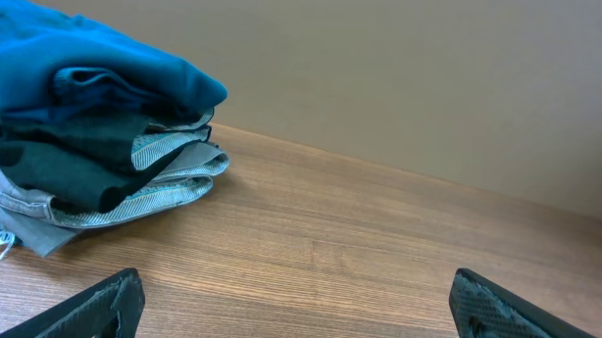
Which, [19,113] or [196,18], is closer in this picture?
[19,113]

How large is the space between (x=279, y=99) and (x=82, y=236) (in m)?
0.38

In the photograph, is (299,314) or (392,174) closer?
(299,314)

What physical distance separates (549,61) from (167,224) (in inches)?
26.41

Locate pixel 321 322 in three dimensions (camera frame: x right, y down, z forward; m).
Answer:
(0.018, 0.142, 0.291)

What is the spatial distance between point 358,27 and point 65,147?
0.44 meters

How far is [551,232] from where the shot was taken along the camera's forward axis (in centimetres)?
61.2

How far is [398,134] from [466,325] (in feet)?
1.85

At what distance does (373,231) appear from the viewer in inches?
17.41

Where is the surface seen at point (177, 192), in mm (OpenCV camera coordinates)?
(-140, 27, 359)

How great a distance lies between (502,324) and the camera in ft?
0.24

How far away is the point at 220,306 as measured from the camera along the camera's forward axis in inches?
10.82

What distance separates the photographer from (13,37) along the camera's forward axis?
236mm

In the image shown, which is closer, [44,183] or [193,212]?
[44,183]

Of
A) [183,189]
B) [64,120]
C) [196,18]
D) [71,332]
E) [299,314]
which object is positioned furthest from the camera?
[196,18]

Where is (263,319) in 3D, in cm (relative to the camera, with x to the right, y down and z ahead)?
(-3.3, 13.2, 27.6)

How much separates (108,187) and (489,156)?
2.239 feet

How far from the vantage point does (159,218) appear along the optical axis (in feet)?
1.13

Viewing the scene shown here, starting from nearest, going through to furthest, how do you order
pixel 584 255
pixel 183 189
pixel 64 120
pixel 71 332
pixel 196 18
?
pixel 71 332, pixel 64 120, pixel 183 189, pixel 196 18, pixel 584 255

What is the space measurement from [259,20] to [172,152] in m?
0.29

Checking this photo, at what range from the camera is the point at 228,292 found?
0.29 metres

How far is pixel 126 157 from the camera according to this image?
0.26 metres

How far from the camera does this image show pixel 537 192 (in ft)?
2.33
